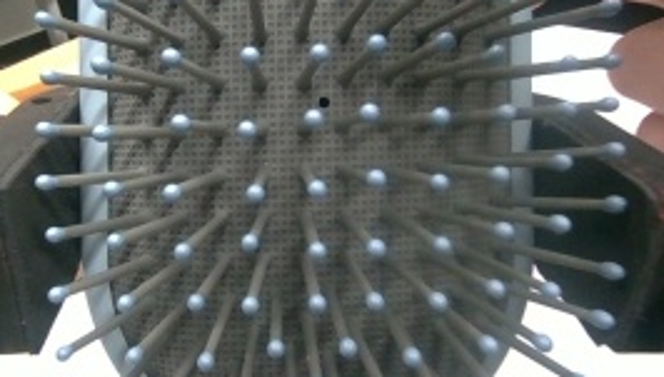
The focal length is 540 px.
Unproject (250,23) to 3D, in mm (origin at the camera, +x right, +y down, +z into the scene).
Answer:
(-14, -29, 93)

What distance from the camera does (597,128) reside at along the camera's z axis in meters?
0.101

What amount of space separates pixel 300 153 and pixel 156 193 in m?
0.027

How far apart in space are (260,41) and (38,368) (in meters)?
0.197

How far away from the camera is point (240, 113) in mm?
95

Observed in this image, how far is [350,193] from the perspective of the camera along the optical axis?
0.100 meters

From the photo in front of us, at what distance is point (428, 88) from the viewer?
0.326ft

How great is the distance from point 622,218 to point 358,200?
0.042m

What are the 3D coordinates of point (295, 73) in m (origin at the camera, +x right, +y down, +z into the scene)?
(-0.007, -0.021, 0.096)

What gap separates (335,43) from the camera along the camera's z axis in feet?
0.319

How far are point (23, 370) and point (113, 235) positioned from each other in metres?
0.173

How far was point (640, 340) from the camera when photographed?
9.3 cm

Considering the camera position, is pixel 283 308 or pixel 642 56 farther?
pixel 642 56

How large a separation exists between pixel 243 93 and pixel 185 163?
1.6 centimetres

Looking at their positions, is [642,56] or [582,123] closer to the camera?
[582,123]

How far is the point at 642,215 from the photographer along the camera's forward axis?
0.085m

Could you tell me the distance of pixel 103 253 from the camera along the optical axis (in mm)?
93

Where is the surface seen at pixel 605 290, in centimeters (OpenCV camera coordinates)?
(4.4, 1.7, 9.5)

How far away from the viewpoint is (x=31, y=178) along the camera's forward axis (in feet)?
0.254

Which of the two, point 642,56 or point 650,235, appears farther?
point 642,56

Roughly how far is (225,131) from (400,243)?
3.9 centimetres
